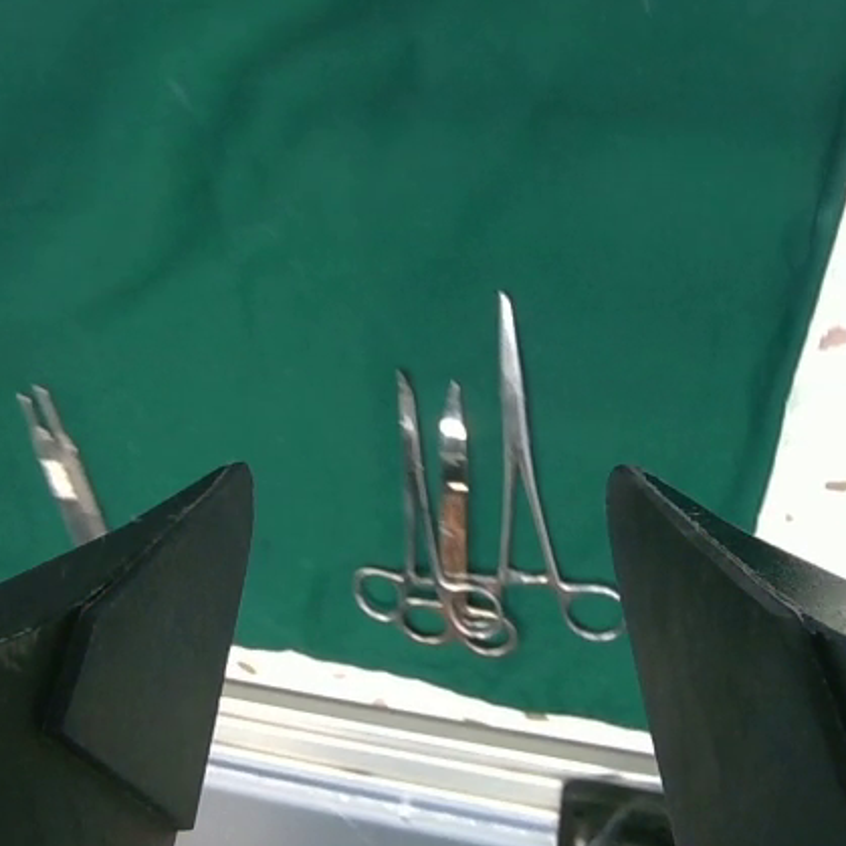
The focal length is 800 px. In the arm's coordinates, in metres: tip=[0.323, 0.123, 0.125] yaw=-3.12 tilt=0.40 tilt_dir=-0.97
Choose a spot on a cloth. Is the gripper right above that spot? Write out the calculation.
Cloth: pixel (192, 162)
Spot straight below the gripper: (516, 257)
Gap right in the picture ≈ -0.103 m
Gap up in the picture ≈ 0.024 m
Picture right, in the arm's axes = (cos(yaw), sin(yaw)) = (cos(-3.12), sin(-3.12)) = (-1.000, -0.022)
Picture up, in the arm's axes = (-sin(yaw), cos(yaw)) = (0.022, -1.000)
Move = gap right × picture right + gap up × picture up = -0.103 × (-1.000, -0.022) + 0.024 × (0.022, -1.000) = (0.104, -0.022) m
Target = tip + move = (0.323, 0.123) + (0.104, -0.022) = (0.427, 0.101) m
Length of the move = √(0.104² + (-0.022)²) = 0.106 m
Lined up (within 0.02 m)? 0.106 ≥ 0.02, so no
